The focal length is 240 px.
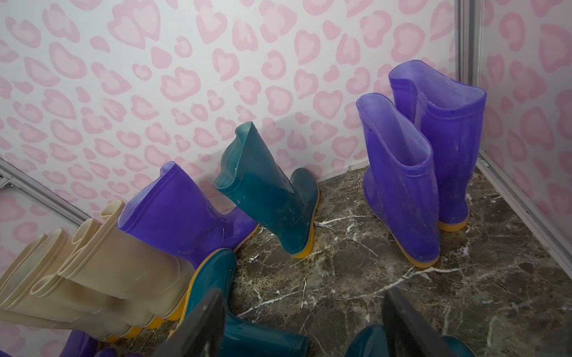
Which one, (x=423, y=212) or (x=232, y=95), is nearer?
(x=423, y=212)

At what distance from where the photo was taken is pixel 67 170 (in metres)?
0.739

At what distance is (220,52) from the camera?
1.672 ft

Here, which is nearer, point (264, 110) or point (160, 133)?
point (264, 110)

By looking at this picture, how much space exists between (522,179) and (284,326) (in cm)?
55.2

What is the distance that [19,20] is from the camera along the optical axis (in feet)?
1.621

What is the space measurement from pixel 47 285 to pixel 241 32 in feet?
1.801

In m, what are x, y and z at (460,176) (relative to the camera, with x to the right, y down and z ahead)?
(0.252, -0.004, 0.324)

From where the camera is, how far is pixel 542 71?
1.071 ft

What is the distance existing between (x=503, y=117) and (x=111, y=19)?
2.670 feet

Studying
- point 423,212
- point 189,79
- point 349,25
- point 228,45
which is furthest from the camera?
point 189,79

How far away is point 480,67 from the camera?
1.521 feet

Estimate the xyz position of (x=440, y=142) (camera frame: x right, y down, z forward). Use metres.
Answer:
(0.202, -0.045, 0.294)

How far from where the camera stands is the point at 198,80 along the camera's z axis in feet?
1.810

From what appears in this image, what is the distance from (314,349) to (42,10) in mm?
790

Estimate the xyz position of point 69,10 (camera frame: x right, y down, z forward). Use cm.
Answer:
(-42.3, -31.0, 47.8)

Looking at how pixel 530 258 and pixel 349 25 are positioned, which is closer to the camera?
pixel 530 258

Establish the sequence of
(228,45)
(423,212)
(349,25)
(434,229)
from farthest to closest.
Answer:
1. (228,45)
2. (349,25)
3. (434,229)
4. (423,212)

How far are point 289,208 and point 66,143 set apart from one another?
649mm

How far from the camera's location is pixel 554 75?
1.016 ft

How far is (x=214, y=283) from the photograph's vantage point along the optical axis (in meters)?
0.538

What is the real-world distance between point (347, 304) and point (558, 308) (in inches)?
11.66

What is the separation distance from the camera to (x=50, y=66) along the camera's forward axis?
1.799 feet
